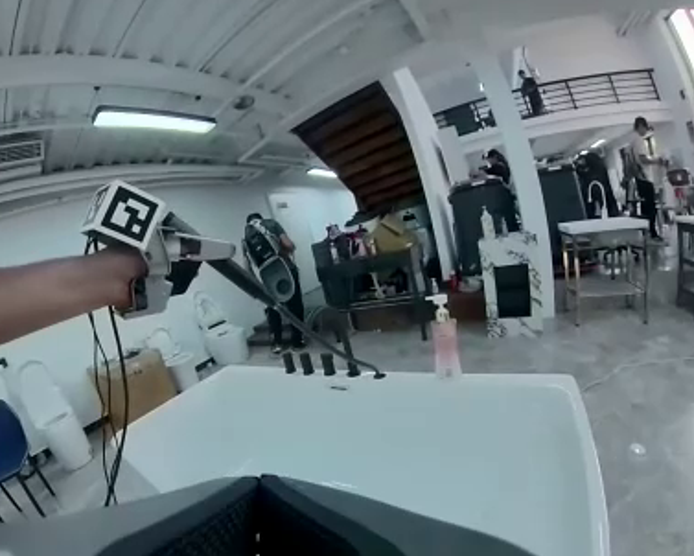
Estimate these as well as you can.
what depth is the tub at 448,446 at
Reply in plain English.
2.0ft.
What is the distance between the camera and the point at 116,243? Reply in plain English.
About 0.8ft from the camera.
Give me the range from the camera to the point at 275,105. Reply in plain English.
It's about 9.6ft away.
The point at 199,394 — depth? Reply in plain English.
Maybe 3.5ft.
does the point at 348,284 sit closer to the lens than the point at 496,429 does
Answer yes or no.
No.
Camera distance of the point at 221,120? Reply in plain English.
Looks like 9.7ft.
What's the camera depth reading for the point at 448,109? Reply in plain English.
The point at 448,109 sits about 24.8ft away.
